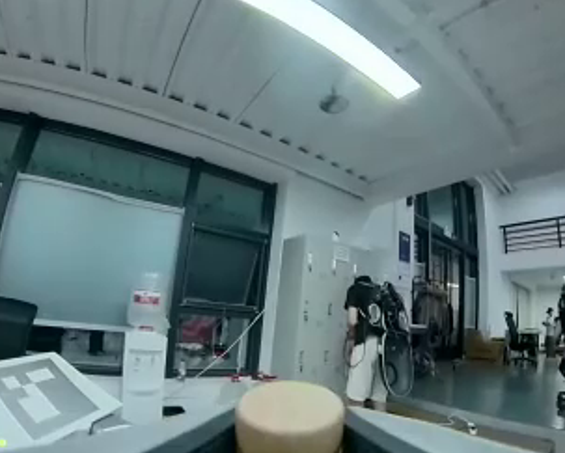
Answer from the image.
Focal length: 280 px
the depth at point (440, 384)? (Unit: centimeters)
Roughly 285.9 cm from the viewpoint.
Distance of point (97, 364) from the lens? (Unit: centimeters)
Roughly 214.7 cm.
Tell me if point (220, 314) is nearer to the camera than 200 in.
Yes.
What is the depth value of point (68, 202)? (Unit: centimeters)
232.7 cm.
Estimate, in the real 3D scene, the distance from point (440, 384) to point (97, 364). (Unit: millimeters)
They're about 3833 mm apart.
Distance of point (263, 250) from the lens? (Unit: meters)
Around 3.168 m.
